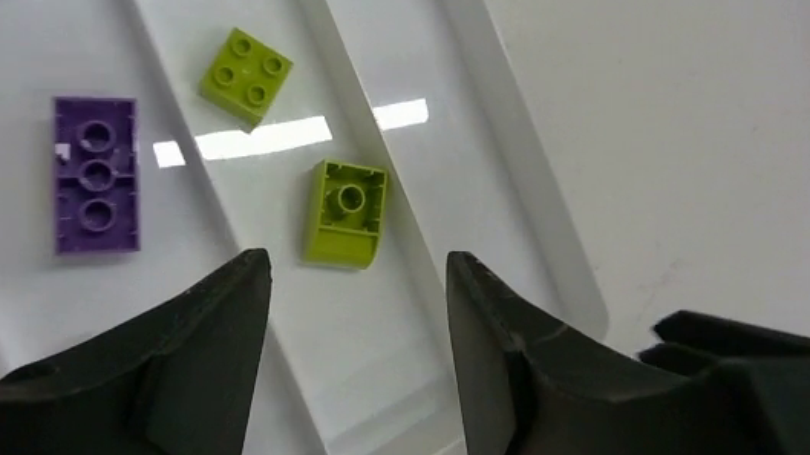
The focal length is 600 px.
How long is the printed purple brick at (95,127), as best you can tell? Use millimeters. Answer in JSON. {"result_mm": 62}
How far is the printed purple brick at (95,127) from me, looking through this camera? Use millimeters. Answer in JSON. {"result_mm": 243}
